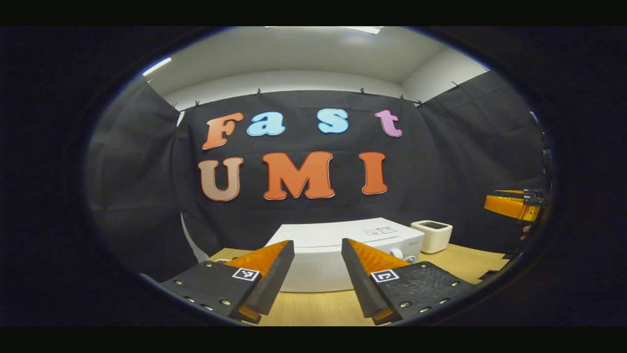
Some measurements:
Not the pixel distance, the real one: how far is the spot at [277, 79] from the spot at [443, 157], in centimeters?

185.4 centimeters

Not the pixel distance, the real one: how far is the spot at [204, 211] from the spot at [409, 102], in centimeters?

179.5 centimeters

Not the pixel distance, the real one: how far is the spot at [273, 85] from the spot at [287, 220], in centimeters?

155.0 centimeters

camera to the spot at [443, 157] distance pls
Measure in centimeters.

92.6 centimeters

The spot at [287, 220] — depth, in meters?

0.835 meters

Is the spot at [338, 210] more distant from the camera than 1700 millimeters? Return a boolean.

false

